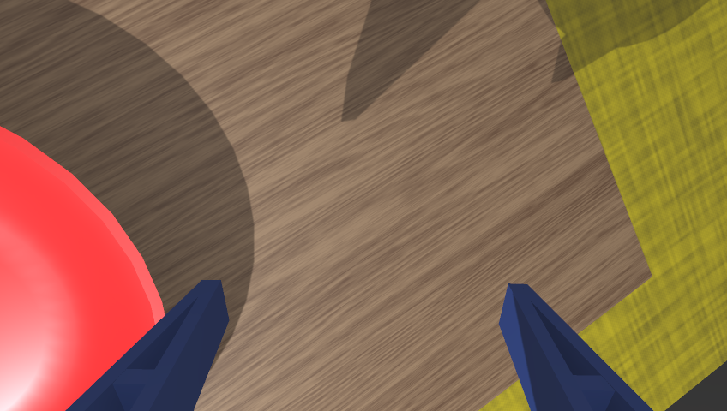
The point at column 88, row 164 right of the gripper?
No.
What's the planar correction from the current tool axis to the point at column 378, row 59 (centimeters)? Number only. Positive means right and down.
(0.5, -4.0)
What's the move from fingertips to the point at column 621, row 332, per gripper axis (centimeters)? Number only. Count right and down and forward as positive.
(13.3, 9.2, 8.0)
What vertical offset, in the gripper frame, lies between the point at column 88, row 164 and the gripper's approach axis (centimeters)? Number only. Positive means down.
-1.2
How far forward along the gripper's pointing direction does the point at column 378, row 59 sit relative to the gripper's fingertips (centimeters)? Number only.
9.2
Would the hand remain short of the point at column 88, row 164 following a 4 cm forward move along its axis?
Yes.
